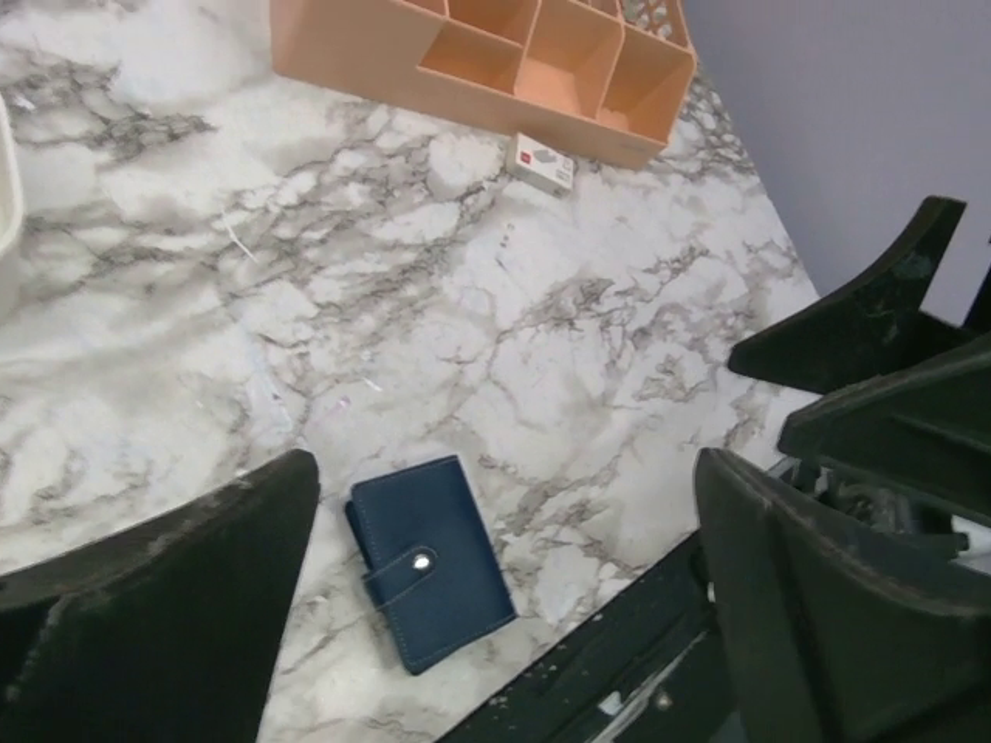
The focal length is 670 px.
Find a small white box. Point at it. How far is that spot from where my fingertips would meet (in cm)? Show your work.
Where the fingertips would meet: pixel (509, 465), depth ≈ 14.9 cm
Small white box: pixel (545, 160), depth ≈ 53.0 cm
Ahead = object depth - fingertip depth = 53.0 - 14.9 = 38.1 cm
Right of the fingertips ≈ 1.0 cm
Down from the fingertips ≈ -19.2 cm
Total distance = √(ahead² + right² + down²) = √(38.1² + 1.0² + (-19.2)²) = 42.7 cm
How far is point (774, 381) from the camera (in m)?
0.314
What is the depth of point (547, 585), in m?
0.434
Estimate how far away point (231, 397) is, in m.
0.357
